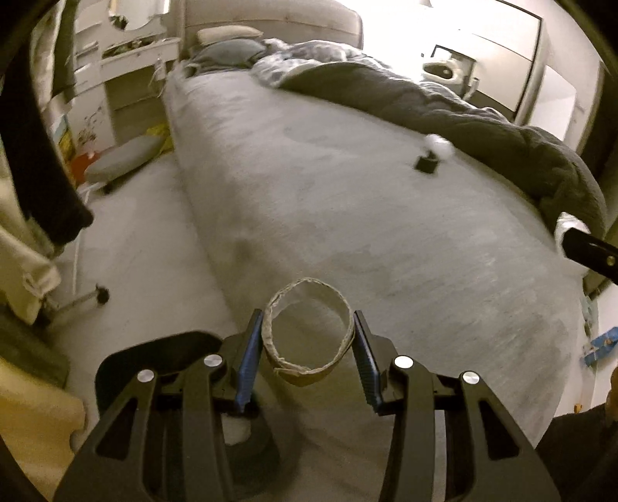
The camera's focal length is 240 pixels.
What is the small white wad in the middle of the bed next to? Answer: It is next to a small black object on the sheet.
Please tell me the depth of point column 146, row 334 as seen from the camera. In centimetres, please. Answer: 49.1
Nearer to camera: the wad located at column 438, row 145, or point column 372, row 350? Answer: point column 372, row 350
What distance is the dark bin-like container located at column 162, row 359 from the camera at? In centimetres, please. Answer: 25.3
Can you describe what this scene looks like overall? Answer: This is a bedroom seen from a gripper's camera, with a bed covered by a pale sheet and rumpled bedding pushed to one side. The gripper's two dark jaws are in the foreground with a ring-shaped item between them. Clothes hang on the left, and a white vanity stands in the background.
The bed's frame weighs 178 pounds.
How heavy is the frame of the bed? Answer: The bed's frame weighs 178 pounds.
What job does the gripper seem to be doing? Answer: Picking up small items around the bed
